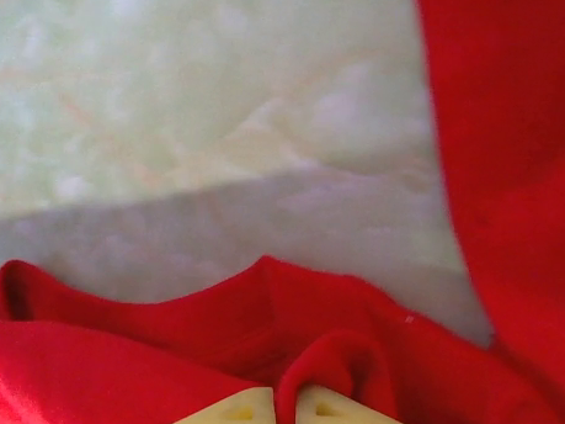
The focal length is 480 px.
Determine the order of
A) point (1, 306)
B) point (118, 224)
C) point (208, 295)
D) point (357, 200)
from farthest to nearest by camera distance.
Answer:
point (1, 306) > point (118, 224) > point (208, 295) > point (357, 200)

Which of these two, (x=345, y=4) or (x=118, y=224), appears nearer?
(x=345, y=4)

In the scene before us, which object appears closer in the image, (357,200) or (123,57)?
(357,200)

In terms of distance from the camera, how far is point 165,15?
16.6 centimetres

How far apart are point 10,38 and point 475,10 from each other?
0.192 metres

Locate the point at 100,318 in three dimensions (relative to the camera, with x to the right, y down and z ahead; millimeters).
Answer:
(-74, 43, 191)

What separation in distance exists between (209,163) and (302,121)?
3.7 centimetres

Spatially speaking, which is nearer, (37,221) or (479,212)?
(479,212)

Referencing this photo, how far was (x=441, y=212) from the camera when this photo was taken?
0.128 meters

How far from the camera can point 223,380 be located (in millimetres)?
151

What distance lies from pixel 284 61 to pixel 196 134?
0.134 ft

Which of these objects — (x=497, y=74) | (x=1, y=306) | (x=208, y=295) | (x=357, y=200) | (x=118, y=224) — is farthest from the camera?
(x=1, y=306)

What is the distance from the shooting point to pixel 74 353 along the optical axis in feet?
0.568

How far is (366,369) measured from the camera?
0.118m

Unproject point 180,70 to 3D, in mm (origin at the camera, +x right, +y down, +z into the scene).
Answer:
(-35, -48, 165)

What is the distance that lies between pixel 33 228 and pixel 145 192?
0.074 meters

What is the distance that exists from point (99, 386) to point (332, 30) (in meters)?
0.139

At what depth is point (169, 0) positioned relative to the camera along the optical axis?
0.164m

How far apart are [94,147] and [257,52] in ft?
0.270

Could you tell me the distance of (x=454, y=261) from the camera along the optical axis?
127 mm

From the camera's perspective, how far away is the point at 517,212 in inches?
4.50

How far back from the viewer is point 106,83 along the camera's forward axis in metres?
0.183

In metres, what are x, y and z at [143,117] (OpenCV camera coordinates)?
(-0.051, -0.034, 0.176)
